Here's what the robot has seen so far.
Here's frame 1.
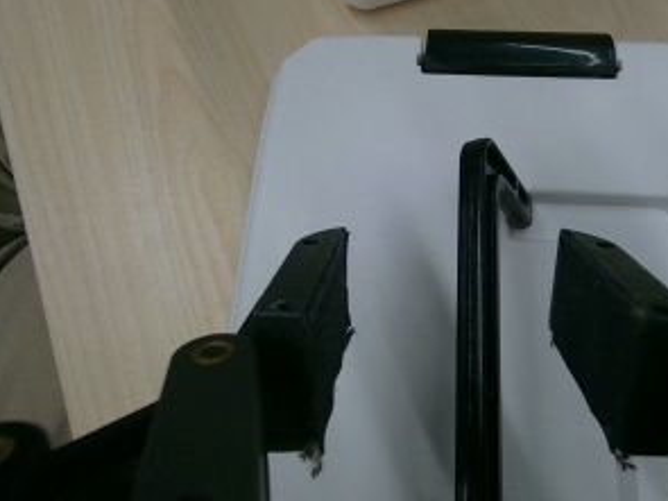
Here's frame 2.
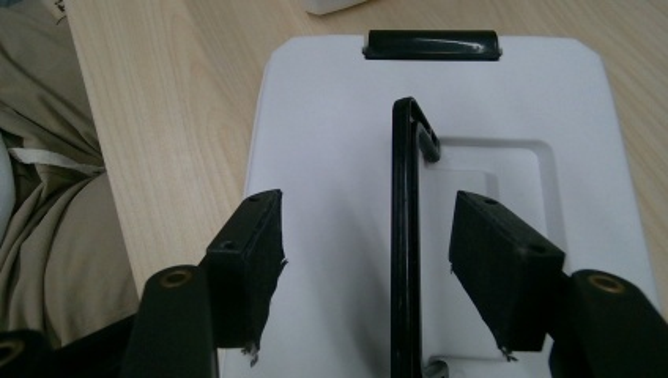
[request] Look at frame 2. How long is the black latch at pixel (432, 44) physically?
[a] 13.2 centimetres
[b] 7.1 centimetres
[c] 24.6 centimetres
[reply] [b] 7.1 centimetres
